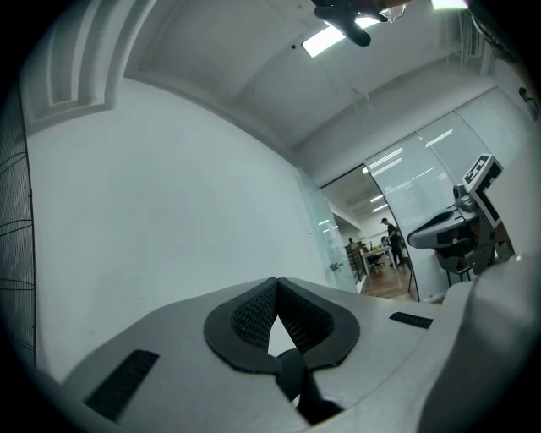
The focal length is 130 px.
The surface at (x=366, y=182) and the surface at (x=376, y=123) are 3.72 meters apart.
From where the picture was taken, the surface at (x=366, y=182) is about 4.56 meters away.
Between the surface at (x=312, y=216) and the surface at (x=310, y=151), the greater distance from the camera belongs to the surface at (x=310, y=151).
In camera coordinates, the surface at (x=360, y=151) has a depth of 1.77 meters.
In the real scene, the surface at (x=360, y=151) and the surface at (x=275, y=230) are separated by 2.05 meters, point to point.
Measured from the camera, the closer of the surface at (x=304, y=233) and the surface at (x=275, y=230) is the surface at (x=275, y=230).
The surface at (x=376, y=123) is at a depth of 1.51 meters.
